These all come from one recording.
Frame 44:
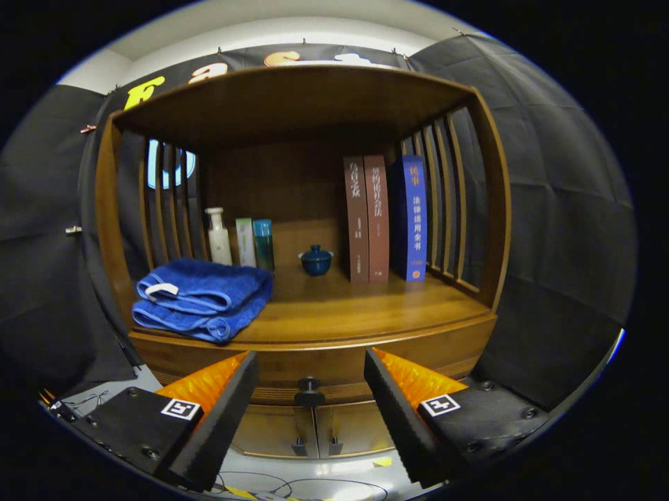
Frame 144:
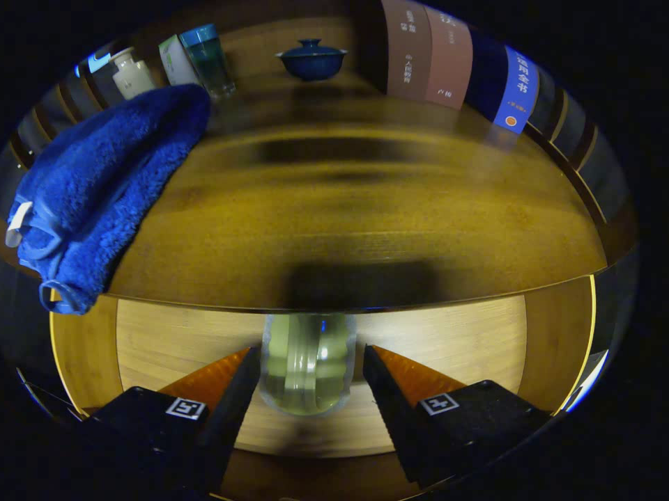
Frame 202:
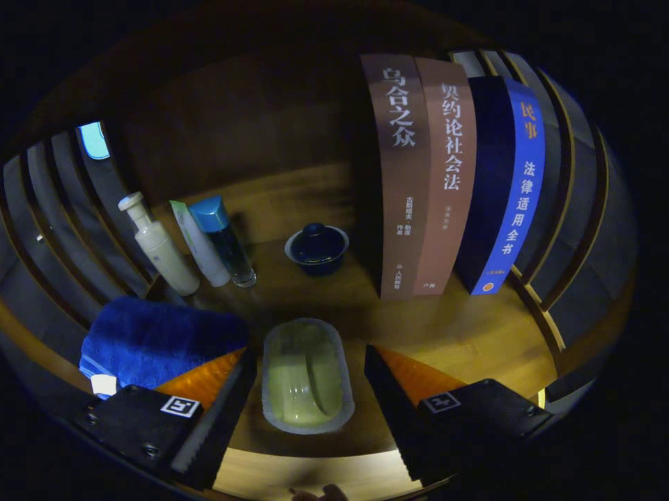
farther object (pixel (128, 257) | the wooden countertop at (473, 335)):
pixel (128, 257)
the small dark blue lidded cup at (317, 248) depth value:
0.254 metres
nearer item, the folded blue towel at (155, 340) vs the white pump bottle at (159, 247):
the folded blue towel
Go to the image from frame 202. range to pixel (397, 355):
0.123 metres
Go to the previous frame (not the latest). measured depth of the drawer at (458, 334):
0.182 metres
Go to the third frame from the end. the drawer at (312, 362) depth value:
0.237 metres
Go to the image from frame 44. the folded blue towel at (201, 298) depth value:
0.250 metres
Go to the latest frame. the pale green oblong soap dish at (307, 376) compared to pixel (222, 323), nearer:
the pale green oblong soap dish at (307, 376)
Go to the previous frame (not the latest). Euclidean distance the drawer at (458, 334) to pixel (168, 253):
0.238 metres
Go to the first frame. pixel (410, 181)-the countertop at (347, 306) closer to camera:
the countertop at (347, 306)
